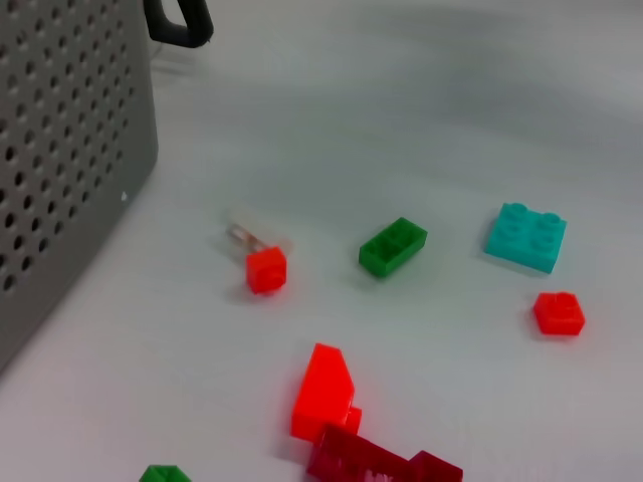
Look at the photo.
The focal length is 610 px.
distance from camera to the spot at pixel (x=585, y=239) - 30 centimetres
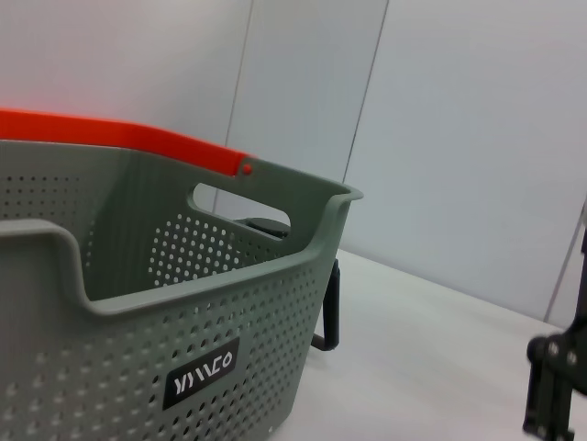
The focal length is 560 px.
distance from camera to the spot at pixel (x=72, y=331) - 21 centimetres
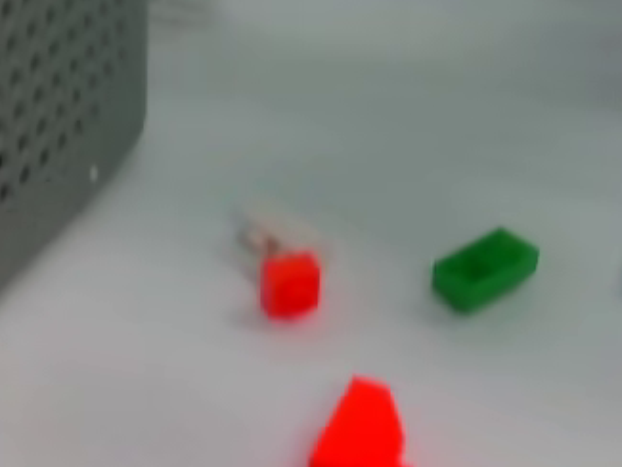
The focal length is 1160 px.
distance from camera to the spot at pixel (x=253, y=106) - 45 centimetres
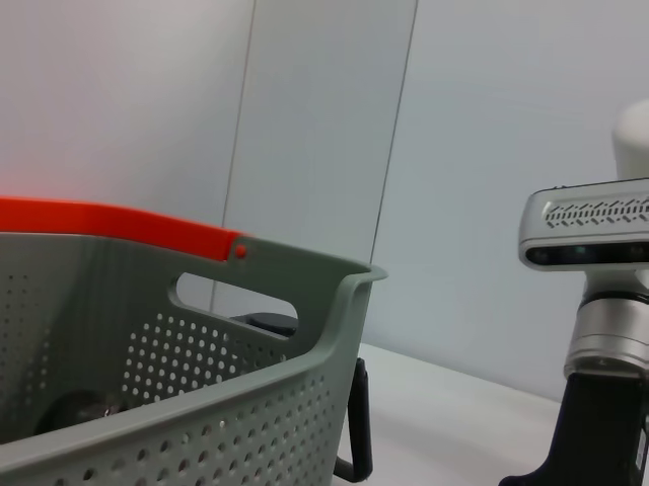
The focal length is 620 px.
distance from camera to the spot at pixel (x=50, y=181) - 45 centimetres
